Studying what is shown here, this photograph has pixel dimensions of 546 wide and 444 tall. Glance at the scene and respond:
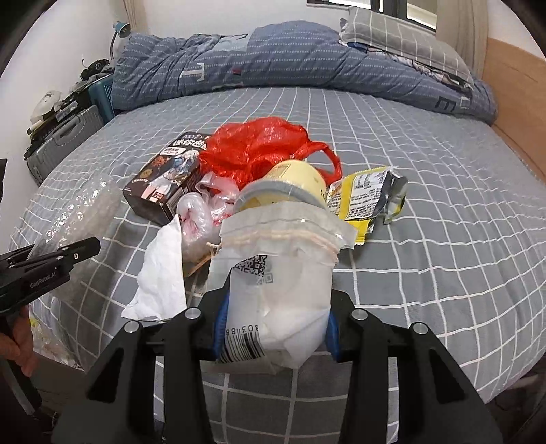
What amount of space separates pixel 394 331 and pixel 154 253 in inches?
7.71

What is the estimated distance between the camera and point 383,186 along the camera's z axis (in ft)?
0.585

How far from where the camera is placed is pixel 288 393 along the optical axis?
11.3 centimetres

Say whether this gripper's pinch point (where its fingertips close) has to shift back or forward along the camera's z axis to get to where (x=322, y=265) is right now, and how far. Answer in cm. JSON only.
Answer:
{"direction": "back", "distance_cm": 3.2}

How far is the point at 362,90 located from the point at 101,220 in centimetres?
88.0

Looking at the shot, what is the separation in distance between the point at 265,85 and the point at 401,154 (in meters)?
0.640

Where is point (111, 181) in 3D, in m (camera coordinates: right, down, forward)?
(-0.171, -0.042, 0.163)

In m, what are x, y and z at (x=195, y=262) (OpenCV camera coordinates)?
(-0.080, 0.039, 0.190)

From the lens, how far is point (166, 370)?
4.6 cm

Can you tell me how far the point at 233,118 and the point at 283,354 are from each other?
1.722ft

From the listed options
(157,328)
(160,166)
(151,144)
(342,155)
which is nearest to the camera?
(157,328)

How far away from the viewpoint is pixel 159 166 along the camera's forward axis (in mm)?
240

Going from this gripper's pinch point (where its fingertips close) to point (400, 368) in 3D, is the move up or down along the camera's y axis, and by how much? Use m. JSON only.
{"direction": "down", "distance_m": 0.021}

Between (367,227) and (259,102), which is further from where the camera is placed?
(259,102)

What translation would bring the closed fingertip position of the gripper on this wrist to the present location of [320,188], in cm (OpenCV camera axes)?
(3.7, -6.7, 5.4)

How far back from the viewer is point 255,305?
83 millimetres

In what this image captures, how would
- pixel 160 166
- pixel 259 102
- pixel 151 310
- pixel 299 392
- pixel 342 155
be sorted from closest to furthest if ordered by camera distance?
1. pixel 299 392
2. pixel 151 310
3. pixel 160 166
4. pixel 342 155
5. pixel 259 102

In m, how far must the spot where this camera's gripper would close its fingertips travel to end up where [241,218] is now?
0.050

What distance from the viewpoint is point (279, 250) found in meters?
0.106

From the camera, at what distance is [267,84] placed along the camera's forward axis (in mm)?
714

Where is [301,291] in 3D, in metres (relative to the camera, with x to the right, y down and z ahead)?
(0.010, 0.029, 0.087)

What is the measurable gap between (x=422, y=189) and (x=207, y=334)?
33.0cm

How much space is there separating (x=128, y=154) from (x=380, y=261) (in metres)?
0.535

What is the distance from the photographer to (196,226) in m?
0.181

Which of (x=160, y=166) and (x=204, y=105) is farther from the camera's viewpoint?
(x=204, y=105)

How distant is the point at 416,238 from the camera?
0.205m

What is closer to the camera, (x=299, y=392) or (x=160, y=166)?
(x=299, y=392)
